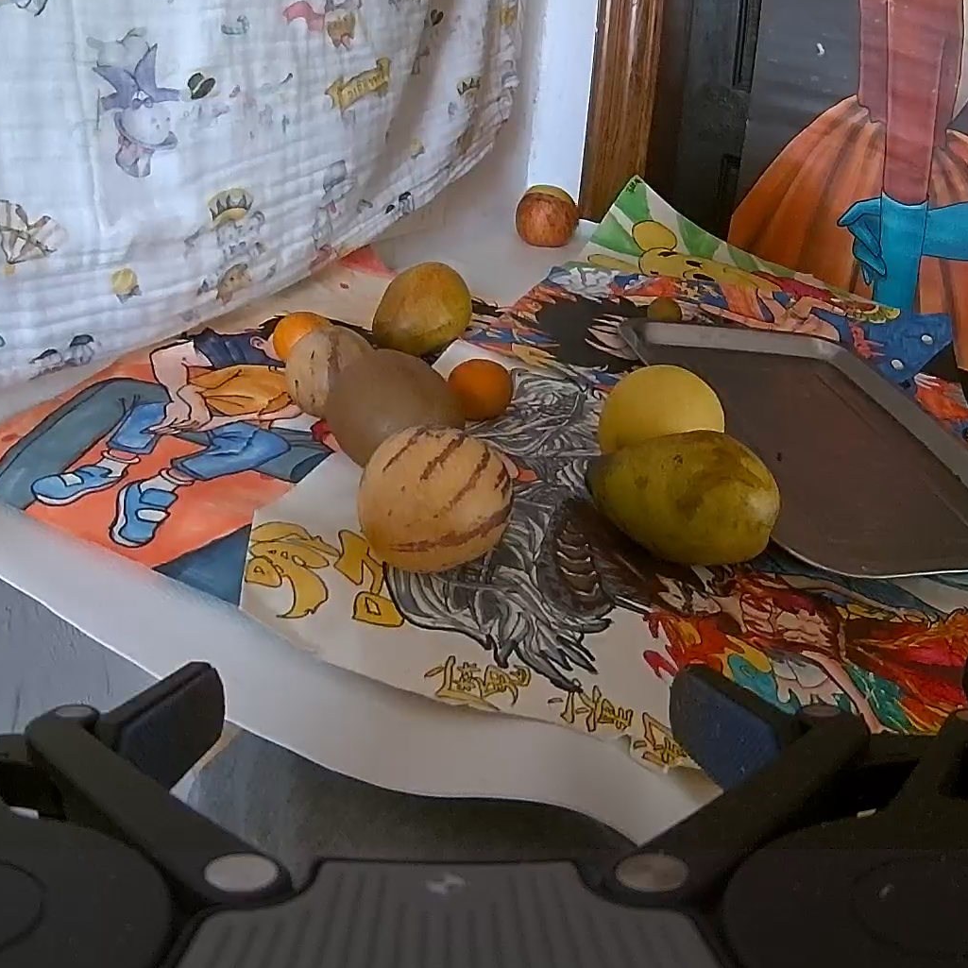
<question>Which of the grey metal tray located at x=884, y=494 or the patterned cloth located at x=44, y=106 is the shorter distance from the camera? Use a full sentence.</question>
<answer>Of the grey metal tray located at x=884, y=494 and the patterned cloth located at x=44, y=106, the camera is closer to the patterned cloth.</answer>
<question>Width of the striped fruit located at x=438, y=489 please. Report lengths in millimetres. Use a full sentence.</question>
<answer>The physical width of the striped fruit located at x=438, y=489 comes out to 51 millimetres.</answer>
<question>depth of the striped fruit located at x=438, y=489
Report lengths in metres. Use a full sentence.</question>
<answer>The camera sees the striped fruit located at x=438, y=489 at a depth of 0.224 metres.</answer>
